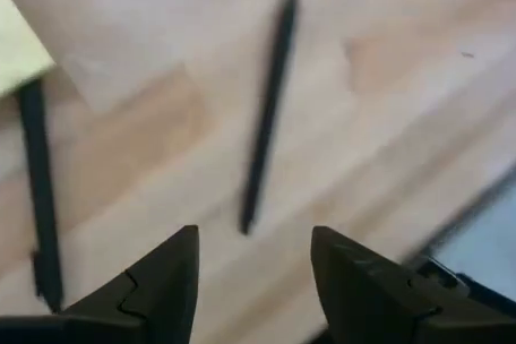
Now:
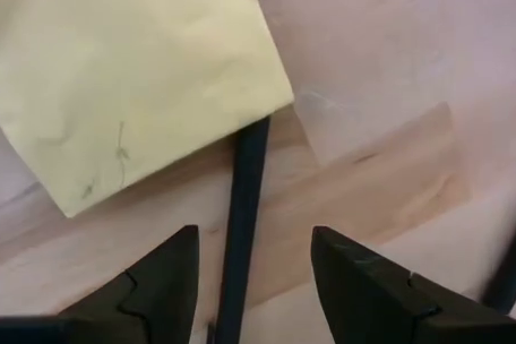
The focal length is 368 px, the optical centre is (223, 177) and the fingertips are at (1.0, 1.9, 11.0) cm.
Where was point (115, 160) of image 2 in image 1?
out of view
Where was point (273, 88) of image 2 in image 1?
[35, 58]
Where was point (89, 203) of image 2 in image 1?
out of view
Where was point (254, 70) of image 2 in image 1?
[15, 44]
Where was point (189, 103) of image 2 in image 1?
out of view
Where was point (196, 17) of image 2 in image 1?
out of view
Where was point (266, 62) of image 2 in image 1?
[25, 39]
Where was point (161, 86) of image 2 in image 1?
out of view
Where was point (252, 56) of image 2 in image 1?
[12, 33]
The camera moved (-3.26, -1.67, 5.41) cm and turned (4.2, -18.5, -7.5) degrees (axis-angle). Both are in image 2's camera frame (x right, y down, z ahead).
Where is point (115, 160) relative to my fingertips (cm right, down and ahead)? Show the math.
Same point in image 1: out of view, so can't triangulate
Depth by eye ≈ 10.4 cm
Right of the camera = (x - centre x) * depth / focal length = (115 - 223) * 10.4 / 368 = -3.1 cm
Down from the camera = (y - centre y) * depth / focal length = (160 - 177) * 10.4 / 368 = -0.5 cm
Offset = (right, down, depth) - fingertips = (-3.1, -0.5, 10.4) - (1.0, 1.9, 11.0) = (-4.1, -2.4, -0.6) cm
Between the fingers? no
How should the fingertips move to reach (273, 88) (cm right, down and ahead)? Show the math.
Same point in image 1: (35, 58)
Lens distortion: small
Without the rotation = (35, 58) rotated by (-4.2, 18.5, 7.5) degrees = (183, 83)
Parallax in x = 183 - 273 = -90 px
Pixels from centre = 183 - 223 = -40 px
Depth = (focal length * move right - pixels from centre * move ahead) / parallax = (368 * (-3.26) - (-40) * 5.41) / (-90) = (-1199.68 - (-216.4)) / (-90) = -983.28 / (-90) = 10.9 cm
Right of the camera = (x - centre x) * depth / focal length = (273 - 223) * 10.9 / 368 = 1.5 cm
Down from the camera = (y - centre y) * depth / focal length = (88 - 177) * 10.9 / 368 = -2.6 cm
Offset = (right, down, depth) - fingertips = (1.5, -2.6, 10.9) - (1.0, 1.9, 11.0) = (0.5, -4.5, -0.1) cm
Between the fingers? no
